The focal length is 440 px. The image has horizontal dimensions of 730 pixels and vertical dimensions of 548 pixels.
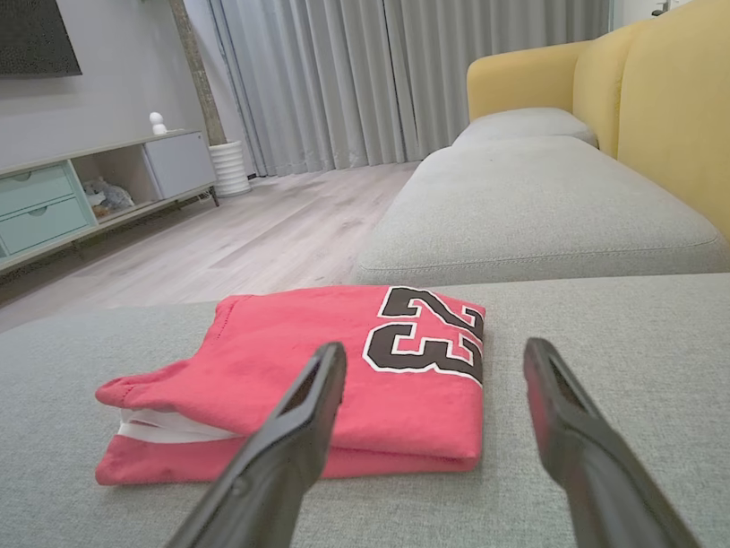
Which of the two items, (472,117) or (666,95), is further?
(472,117)

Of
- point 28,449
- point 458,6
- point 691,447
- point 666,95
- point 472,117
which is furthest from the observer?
point 458,6

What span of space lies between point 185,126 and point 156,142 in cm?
78.9

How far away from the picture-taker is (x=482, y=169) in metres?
0.983

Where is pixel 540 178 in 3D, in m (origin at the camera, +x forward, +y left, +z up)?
(0.820, -0.333, 0.182)

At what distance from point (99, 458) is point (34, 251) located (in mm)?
2135

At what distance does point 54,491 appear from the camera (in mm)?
264

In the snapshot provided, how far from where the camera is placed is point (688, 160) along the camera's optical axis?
753 millimetres

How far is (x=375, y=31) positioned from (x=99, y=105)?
1927mm

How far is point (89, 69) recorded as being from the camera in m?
2.774

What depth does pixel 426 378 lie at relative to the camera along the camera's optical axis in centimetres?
23.8

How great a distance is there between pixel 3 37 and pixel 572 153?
102.02 inches

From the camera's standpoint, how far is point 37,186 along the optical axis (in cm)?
210.2

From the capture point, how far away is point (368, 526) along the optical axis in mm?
193

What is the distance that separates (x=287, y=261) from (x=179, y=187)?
1.383 metres

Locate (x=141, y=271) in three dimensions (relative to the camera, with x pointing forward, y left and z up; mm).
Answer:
(2067, 958, 5)

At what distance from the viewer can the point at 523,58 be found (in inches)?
99.64

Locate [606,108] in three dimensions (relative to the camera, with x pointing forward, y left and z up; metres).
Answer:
(1.490, -0.841, 0.580)

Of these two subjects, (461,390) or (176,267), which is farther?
(176,267)

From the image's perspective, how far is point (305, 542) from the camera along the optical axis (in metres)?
0.195

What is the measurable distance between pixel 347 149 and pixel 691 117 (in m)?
3.305

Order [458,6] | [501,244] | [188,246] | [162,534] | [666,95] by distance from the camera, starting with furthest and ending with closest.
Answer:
[458,6]
[188,246]
[666,95]
[501,244]
[162,534]

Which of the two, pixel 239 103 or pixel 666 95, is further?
pixel 239 103
